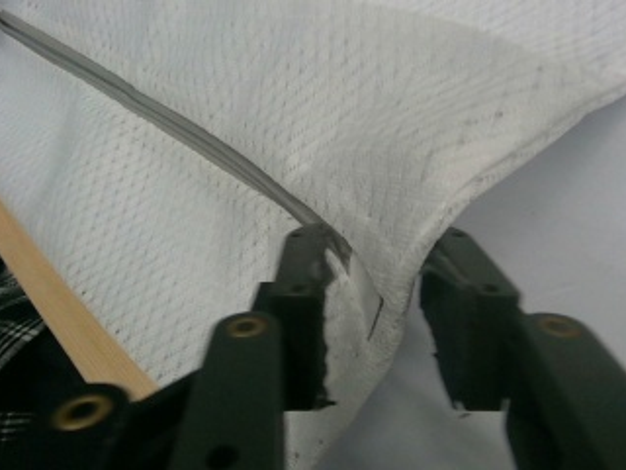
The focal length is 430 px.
delta depth the spot at [90, 83] vs the spot at [265, 161]?
=> Roughly 7 cm
Estimate the camera's range to the zipper at [169, 122].
=> Roughly 21 cm
distance camera the spot at [34, 371]
=> Roughly 24 cm
